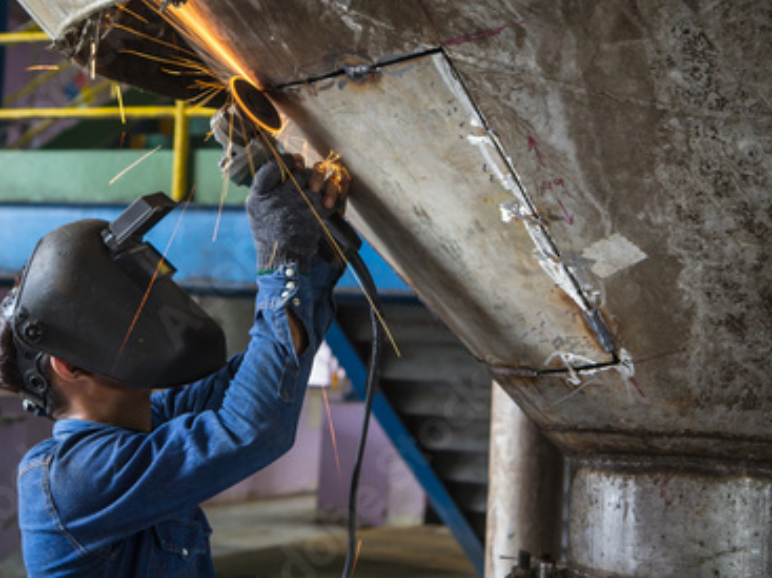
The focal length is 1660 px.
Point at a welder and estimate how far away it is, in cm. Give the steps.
Position in the image: (156, 379)
Edge pixels: (26, 564), (303, 169)
Span in pixels = √((303 − 26)² + (564 − 169)²) = 482 px
Actual span ≈ 69.0 cm
Depth = focal length × actual span ÷ span in pixels = 1660 × 69.0 ÷ 482 = 237.6 cm
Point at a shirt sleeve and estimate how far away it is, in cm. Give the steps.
Position in the image: (200, 440)
Edge pixels: (72, 534), (331, 314)
Span in pixels = √((331 − 72)² + (534 − 314)²) = 340 px
Actual span ≈ 46.1 cm
Depth = focal length × actual span ÷ span in pixels = 1660 × 46.1 ÷ 340 = 225.1 cm
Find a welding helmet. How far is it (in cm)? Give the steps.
Position in the image: (110, 307)
Edge pixels: (15, 289), (224, 335)
Span in pixels = √((224 − 15)² + (335 − 289)²) = 214 px
Actual span ≈ 30.7 cm
Depth = focal length × actual span ÷ span in pixels = 1660 × 30.7 ÷ 214 = 238.1 cm
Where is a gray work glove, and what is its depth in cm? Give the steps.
Position in the image: (285, 215)
Edge pixels: (282, 156), (289, 263)
Span in pixels = √((289 − 282)² + (263 − 156)²) = 107 px
Actual span ≈ 14.4 cm
Depth = focal length × actual span ÷ span in pixels = 1660 × 14.4 ÷ 107 = 223.4 cm
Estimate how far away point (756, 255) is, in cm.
202.8
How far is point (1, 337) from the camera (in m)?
2.475
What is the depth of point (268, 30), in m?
2.067
